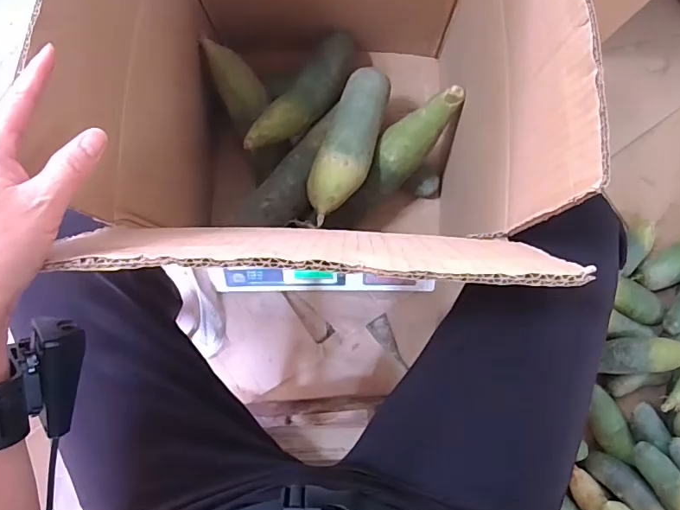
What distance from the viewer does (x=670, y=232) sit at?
82.6cm

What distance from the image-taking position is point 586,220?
393 mm

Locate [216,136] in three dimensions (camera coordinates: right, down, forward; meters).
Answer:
(-0.168, -0.169, 0.716)

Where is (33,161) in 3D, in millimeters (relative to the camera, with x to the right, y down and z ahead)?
(-170, -59, 261)

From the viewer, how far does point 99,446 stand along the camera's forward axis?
1.194ft

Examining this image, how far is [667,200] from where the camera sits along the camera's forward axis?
83.0cm

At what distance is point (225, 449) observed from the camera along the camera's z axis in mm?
401

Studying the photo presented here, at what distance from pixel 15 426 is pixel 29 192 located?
12.0 centimetres

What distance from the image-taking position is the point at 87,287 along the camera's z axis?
15.03 inches

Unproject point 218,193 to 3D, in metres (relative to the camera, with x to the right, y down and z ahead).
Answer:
(-0.165, -0.087, 0.720)

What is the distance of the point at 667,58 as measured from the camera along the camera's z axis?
0.857m

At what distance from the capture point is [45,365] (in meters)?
0.263

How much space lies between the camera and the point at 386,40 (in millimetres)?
694
